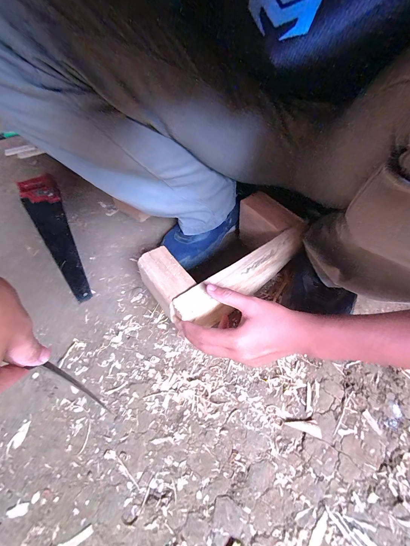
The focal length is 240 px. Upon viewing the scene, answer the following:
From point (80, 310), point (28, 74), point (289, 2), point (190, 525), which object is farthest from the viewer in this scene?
point (80, 310)

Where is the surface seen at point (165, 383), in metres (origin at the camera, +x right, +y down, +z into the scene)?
(-0.062, 0.176, 0.382)

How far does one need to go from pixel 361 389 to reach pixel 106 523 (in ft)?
1.293

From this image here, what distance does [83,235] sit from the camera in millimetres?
571

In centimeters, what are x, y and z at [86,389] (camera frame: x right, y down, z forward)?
(-19.1, 18.7, 38.5)

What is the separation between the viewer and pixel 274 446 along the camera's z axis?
0.330m

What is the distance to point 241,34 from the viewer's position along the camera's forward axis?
0.242 m

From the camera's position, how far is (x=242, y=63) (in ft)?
0.850

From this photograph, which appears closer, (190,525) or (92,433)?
(190,525)

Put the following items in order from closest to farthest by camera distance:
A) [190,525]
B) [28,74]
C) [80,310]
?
[28,74], [190,525], [80,310]

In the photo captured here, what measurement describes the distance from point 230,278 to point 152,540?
337mm

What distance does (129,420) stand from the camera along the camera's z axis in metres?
0.357

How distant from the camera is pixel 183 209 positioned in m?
0.404

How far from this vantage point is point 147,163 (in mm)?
300

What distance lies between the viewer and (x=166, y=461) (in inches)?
12.81

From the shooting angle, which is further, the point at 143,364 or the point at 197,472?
the point at 143,364

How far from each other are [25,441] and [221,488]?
0.292 meters

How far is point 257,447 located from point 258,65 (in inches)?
18.62

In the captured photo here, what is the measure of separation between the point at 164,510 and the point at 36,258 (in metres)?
0.520

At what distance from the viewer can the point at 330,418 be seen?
34.8 centimetres

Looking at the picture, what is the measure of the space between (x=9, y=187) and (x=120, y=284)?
521mm

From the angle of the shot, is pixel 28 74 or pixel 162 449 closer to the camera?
pixel 28 74

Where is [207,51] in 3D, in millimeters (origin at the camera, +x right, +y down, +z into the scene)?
(2, -228, 246)
